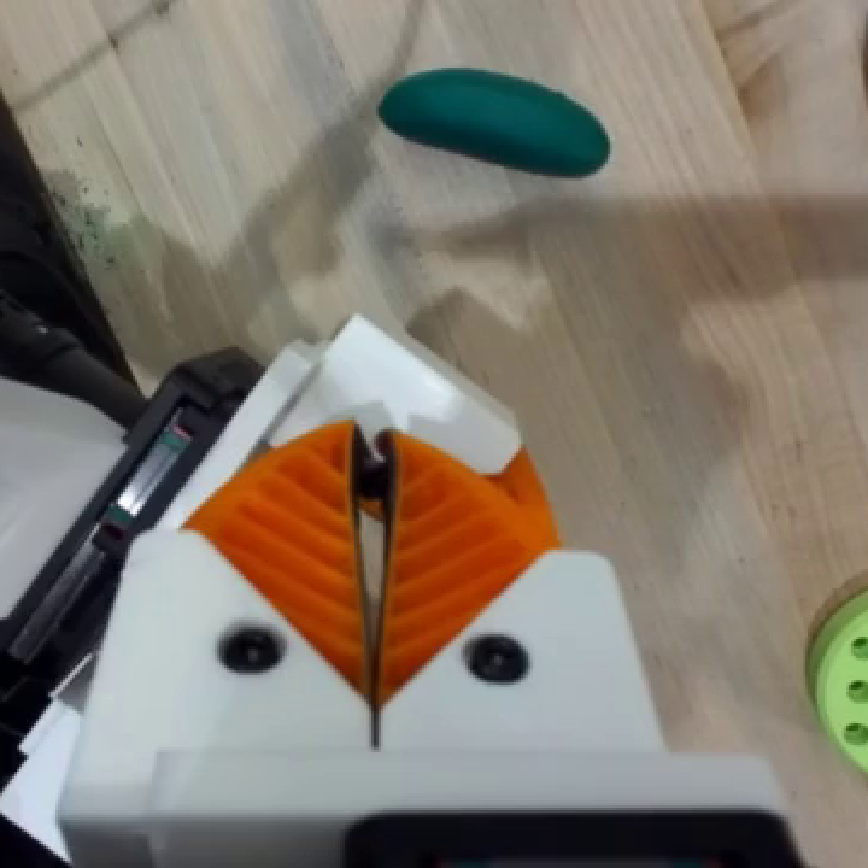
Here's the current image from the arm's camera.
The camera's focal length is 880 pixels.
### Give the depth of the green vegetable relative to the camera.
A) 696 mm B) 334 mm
B)

